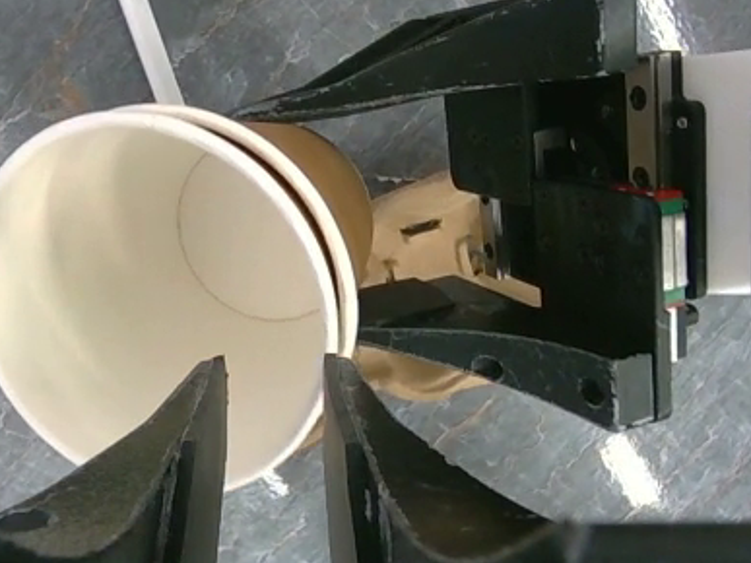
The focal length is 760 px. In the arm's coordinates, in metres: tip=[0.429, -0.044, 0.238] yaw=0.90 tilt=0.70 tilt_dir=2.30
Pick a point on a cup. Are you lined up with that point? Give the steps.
Cup: at (150, 241)
Spot straight below the gripper: (212, 231)
Gap right in the image ~ -0.025 m
Gap up in the image ~ 0.017 m
Image right, in the arm's axes = (cos(yaw), sin(yaw)) = (cos(0.90), sin(0.90)) = (0.622, 0.783)
Image up, in the arm's axes = (-sin(yaw), cos(yaw)) = (-0.783, 0.622)
Move = gap right * image right + gap up * image up = -0.025 * (0.622, 0.783) + 0.017 * (-0.783, 0.622) = (-0.029, -0.009) m
Target = tip + move = (0.429, -0.044) + (-0.029, -0.009) = (0.400, -0.053) m
Distance to move = sqrt((-0.029)**2 + (-0.009)**2) = 0.030 m
Lined up (within 0.02 m)? 0.030 >= 0.02, so no
